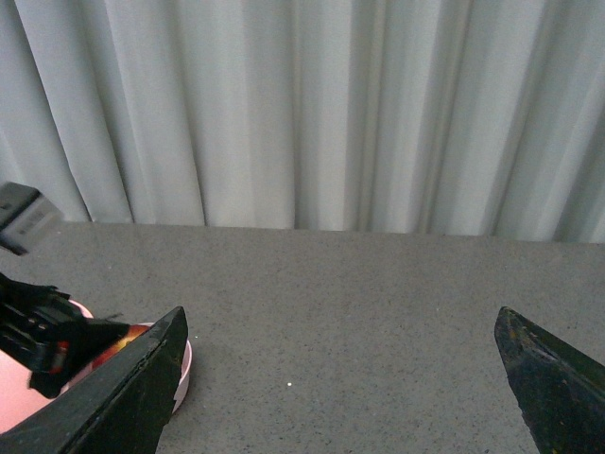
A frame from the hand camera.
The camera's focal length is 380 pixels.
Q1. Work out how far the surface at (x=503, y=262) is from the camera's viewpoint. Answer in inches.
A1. about 24.4 inches

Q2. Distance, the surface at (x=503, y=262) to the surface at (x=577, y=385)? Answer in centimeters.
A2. about 61.5 centimeters

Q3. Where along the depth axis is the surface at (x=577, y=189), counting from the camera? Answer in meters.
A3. about 0.668 meters

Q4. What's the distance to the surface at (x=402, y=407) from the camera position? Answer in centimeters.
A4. about 39.3 centimeters

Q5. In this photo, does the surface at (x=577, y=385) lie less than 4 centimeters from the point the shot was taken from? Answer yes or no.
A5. no

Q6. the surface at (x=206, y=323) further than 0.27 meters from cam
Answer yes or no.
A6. yes

